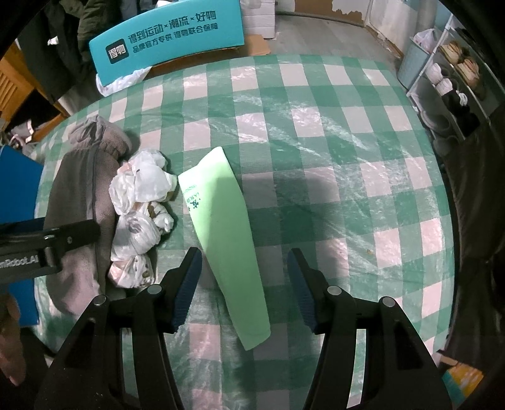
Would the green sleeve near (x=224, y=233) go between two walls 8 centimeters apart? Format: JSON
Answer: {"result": true}
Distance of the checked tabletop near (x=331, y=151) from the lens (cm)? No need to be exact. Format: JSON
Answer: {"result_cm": 17}
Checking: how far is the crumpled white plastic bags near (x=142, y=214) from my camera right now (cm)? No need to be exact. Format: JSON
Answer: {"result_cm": 14}
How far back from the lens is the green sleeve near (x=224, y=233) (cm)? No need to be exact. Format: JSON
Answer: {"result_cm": 16}
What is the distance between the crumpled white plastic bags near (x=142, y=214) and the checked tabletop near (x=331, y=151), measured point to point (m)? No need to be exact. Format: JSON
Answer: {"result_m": 0.18}
